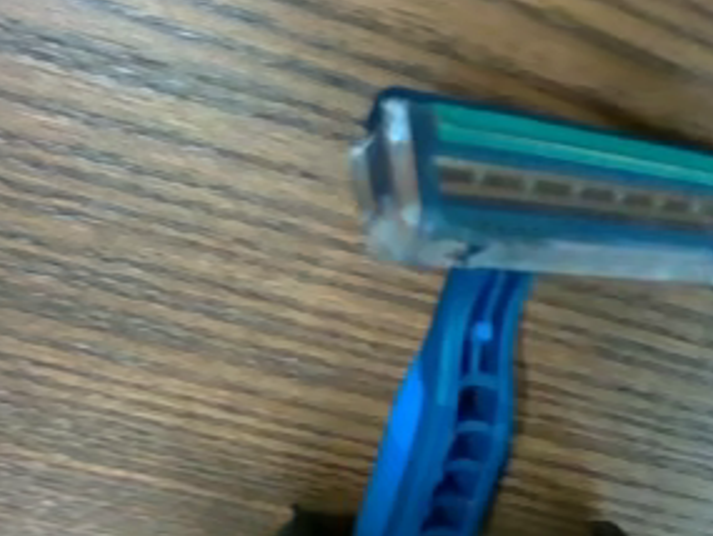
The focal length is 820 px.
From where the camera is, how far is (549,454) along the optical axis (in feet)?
0.295

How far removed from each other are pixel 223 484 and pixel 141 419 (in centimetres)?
1.2

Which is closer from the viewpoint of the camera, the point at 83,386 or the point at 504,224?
the point at 504,224

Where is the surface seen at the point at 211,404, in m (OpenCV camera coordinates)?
(-0.016, 0.015, 0.092)

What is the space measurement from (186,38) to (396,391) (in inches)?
1.63

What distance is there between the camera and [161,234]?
0.085 metres

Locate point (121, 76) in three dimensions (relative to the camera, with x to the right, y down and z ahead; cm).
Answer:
(-2.2, -1.8, 8.0)

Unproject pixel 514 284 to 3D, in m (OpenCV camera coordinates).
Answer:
(0.016, 0.002, 0.078)

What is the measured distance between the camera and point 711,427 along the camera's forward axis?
0.286 feet

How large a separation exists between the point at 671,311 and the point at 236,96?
0.161ft

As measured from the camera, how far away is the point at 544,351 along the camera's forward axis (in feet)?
0.279

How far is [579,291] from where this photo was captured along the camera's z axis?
82mm

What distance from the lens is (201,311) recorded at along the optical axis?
0.288 feet

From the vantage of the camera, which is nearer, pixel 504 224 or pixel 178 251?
pixel 504 224

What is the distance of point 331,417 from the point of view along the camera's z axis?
0.298 ft

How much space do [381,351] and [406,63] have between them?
0.030 meters

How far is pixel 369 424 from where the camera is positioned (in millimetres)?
91

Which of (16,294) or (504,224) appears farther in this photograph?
(16,294)

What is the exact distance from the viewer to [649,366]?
85mm

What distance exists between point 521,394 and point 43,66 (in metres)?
0.058

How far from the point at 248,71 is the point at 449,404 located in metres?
0.037
